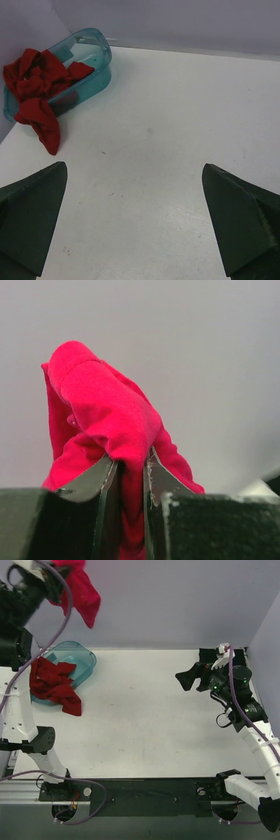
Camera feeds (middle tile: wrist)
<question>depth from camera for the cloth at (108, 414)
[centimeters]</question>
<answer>Around 13.8 centimeters.</answer>
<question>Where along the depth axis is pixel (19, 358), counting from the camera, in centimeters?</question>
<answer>It's 42.0 centimeters away.</answer>
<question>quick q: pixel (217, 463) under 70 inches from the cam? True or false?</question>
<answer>True.</answer>
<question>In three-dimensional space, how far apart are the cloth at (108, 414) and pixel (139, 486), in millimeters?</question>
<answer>It's about 47 millimeters.</answer>
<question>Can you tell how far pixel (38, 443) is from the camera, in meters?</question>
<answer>Somewhere near 0.487 meters.</answer>
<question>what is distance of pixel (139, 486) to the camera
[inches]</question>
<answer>That's 4.6 inches.</answer>
